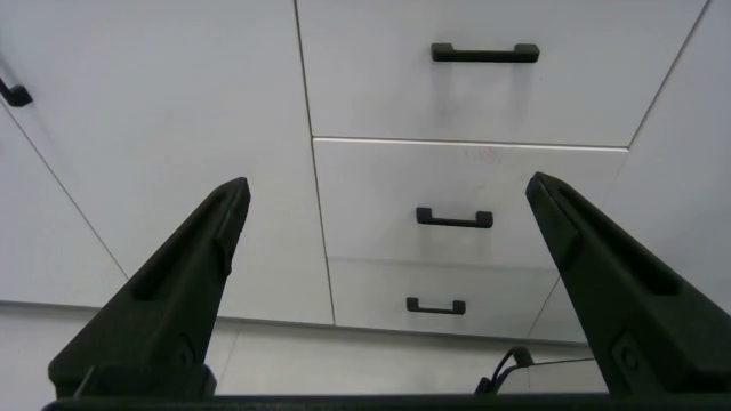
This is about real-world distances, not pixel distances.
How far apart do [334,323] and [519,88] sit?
1.695 feet

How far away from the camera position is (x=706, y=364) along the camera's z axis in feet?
0.221

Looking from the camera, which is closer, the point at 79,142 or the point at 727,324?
the point at 727,324

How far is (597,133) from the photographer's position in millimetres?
424

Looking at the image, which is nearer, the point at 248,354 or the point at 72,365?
the point at 72,365

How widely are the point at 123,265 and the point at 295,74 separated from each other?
470mm

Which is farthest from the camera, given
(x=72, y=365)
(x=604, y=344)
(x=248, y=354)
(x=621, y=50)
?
(x=248, y=354)

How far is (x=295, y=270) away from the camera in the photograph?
609 mm

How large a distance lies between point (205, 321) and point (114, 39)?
42.1 centimetres

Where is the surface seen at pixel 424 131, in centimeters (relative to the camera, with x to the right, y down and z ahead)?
(7.2, -9.2, 43.5)

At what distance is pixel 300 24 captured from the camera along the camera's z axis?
0.366 meters

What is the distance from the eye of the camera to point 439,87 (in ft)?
1.309

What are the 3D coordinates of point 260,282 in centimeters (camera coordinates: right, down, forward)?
(-17.4, 12.3, 63.6)

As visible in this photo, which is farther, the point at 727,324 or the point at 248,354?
the point at 248,354

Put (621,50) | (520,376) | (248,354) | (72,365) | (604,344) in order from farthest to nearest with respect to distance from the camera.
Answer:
(248,354), (520,376), (621,50), (604,344), (72,365)

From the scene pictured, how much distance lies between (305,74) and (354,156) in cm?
11.3

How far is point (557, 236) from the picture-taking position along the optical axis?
0.113 m

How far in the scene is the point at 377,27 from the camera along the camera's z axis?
1.193 feet

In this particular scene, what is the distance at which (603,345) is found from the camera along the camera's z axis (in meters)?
0.093

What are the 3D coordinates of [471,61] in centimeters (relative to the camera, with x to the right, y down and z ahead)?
(10.6, -14.7, 36.3)

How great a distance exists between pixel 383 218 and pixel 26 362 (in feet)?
2.655

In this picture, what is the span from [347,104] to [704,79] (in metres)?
0.371

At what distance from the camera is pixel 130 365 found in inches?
2.62
